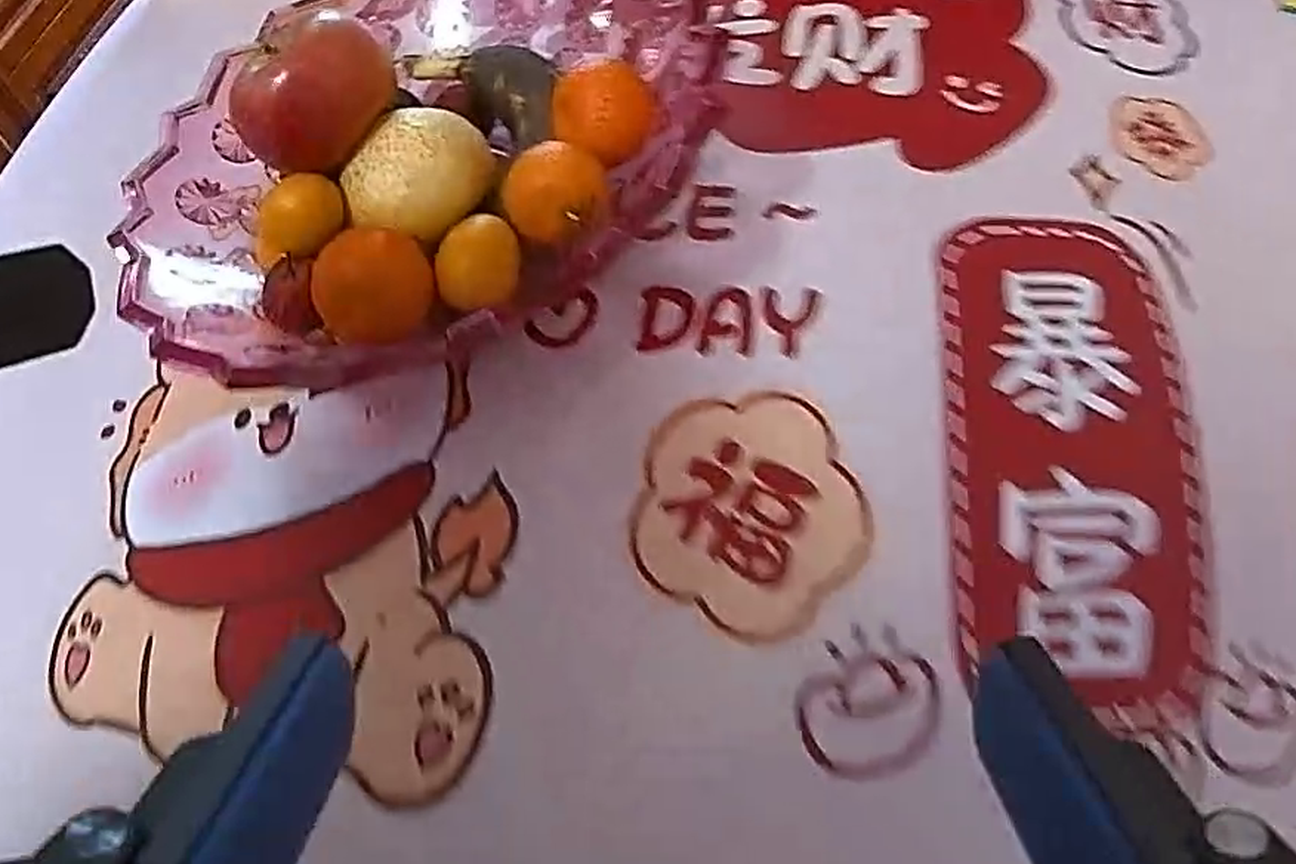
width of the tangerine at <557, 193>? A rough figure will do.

It's about 0.04 m across.

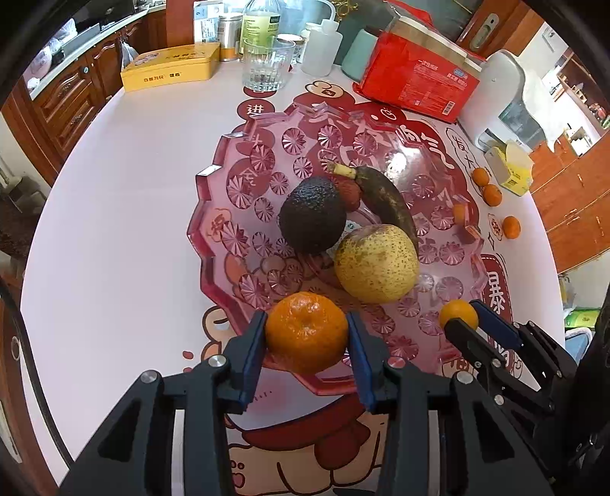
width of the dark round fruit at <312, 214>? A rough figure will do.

It's about 0.06 m across.

